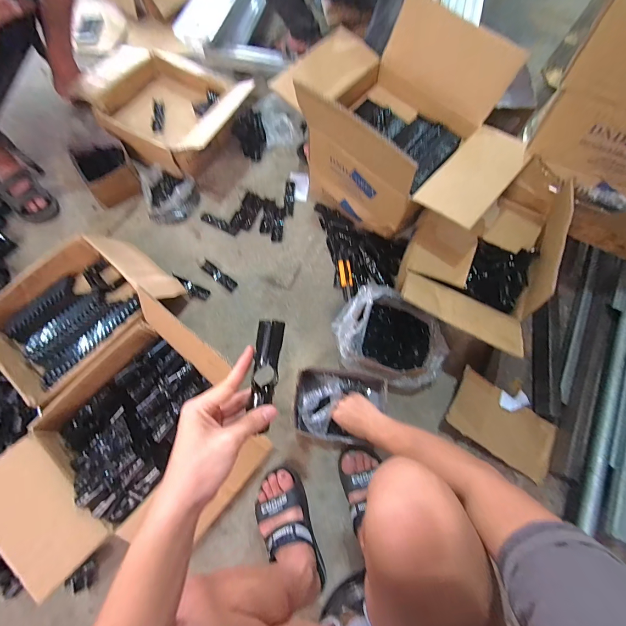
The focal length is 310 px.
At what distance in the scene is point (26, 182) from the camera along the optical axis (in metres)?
0.952

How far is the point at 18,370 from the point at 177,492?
68.9cm

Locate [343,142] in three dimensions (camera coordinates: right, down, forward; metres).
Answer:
(0.065, -0.363, 0.664)

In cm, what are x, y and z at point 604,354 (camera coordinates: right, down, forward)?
(71.2, 10.1, 76.3)

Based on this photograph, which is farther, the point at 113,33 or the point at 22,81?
the point at 113,33

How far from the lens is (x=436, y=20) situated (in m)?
0.674

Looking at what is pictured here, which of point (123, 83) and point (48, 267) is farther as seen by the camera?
point (123, 83)

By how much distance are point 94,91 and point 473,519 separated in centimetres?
140.2

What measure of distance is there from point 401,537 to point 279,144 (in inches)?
42.38

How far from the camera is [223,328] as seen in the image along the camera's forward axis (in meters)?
0.848

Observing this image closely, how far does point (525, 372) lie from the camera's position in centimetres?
78.2

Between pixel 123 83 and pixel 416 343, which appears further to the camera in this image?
pixel 123 83

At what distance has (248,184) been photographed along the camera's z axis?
995 millimetres

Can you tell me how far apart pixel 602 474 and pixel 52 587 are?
3.617ft

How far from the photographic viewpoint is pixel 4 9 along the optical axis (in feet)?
2.117

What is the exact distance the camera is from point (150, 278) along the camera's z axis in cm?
80.7

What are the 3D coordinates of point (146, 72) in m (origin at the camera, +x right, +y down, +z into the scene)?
(-0.546, -0.789, 1.022)

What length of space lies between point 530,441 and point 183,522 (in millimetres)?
789

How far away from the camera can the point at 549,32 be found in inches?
40.94

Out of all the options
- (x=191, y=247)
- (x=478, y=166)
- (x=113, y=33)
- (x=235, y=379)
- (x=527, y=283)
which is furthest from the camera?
(x=113, y=33)

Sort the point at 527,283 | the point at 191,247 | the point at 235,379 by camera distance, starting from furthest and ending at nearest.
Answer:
the point at 191,247, the point at 527,283, the point at 235,379

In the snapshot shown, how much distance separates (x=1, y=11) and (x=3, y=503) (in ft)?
3.216

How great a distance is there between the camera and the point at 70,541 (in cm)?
57.1
